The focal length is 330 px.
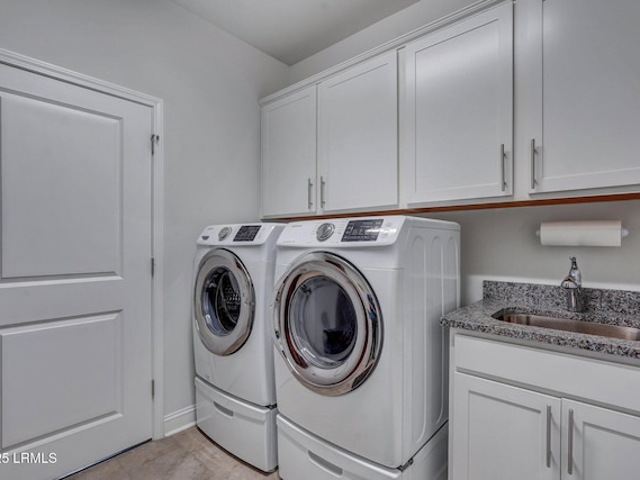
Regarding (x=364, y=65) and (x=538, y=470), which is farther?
(x=364, y=65)

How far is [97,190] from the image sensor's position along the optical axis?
188cm

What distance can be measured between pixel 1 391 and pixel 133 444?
75 centimetres

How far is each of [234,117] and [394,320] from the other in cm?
198

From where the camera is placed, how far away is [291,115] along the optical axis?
2.39 meters

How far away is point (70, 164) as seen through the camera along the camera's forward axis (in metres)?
1.79

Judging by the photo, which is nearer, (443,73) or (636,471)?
(636,471)

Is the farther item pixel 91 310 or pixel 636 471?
pixel 91 310

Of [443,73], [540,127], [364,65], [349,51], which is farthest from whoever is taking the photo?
[349,51]

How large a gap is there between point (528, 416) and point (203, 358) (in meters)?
1.74

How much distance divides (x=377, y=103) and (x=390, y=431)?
1.63 meters

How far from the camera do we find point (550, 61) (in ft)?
4.39

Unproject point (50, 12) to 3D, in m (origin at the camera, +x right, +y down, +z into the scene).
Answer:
(-1.37, -1.16, 1.73)

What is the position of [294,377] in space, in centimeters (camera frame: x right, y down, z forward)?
(-12, 66, 160)

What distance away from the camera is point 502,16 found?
4.75ft

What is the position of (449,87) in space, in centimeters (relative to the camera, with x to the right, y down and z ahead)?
(64, -75, 162)

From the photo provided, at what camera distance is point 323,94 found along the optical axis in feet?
7.13

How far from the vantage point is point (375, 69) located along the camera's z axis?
1.90 m

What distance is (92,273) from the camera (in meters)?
1.87

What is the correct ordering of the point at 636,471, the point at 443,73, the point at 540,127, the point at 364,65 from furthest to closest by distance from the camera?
the point at 364,65
the point at 443,73
the point at 540,127
the point at 636,471

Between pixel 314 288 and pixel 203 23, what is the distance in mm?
2034

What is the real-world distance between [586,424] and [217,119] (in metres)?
2.57

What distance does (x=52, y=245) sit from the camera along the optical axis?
1.73 m
